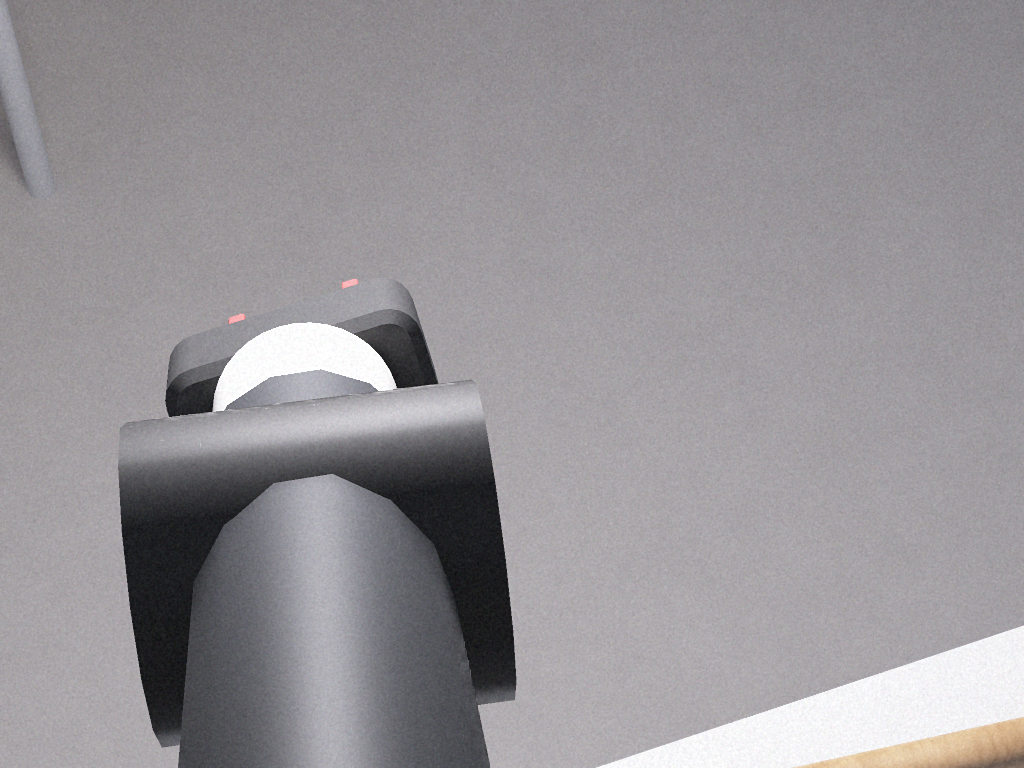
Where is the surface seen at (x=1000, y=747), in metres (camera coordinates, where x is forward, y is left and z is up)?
(1.095, -0.231, -0.172)

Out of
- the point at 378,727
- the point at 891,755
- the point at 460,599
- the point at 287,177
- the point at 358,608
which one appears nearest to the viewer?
the point at 378,727

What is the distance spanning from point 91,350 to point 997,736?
133.2cm

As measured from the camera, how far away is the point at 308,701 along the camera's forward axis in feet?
1.599

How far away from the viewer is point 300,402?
665 mm

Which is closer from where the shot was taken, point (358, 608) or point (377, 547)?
point (358, 608)

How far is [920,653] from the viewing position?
2046 millimetres

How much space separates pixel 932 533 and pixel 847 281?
0.297 meters

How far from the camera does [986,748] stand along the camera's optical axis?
3.589ft

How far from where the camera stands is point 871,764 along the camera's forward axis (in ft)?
3.574

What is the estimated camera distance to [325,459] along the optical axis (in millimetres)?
631

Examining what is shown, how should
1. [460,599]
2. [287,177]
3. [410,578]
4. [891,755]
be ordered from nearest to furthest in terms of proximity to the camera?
[410,578] → [460,599] → [891,755] → [287,177]

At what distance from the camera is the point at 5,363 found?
224.2cm

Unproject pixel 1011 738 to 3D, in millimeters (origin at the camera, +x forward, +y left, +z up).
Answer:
(1096, -236, -168)

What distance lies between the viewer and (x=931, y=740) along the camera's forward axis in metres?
1.099

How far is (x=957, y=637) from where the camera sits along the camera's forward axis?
2055mm

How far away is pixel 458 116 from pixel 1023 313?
614 mm

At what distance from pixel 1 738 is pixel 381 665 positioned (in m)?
1.575

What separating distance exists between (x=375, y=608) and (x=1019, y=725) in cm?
63.2

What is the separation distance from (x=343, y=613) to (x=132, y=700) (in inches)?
60.70

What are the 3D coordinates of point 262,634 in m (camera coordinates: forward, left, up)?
(0.530, 0.057, -0.057)

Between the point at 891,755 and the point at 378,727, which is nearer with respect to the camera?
the point at 378,727

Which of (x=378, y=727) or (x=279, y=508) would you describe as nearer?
(x=378, y=727)
